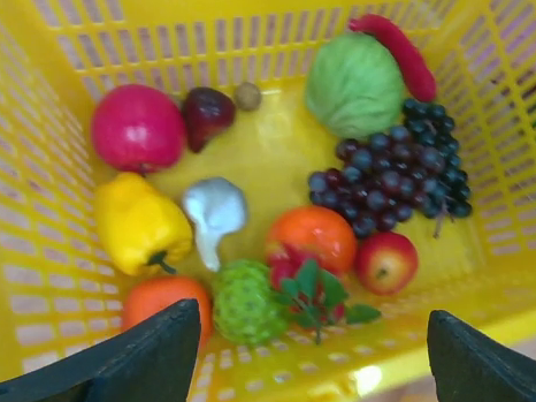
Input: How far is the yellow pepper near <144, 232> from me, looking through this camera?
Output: 36.1cm from the camera.
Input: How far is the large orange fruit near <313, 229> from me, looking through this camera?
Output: 40.3cm from the camera.
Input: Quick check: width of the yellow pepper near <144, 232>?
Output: Best guess: 8.7cm.
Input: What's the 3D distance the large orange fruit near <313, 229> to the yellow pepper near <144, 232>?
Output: The distance is about 14.3cm.
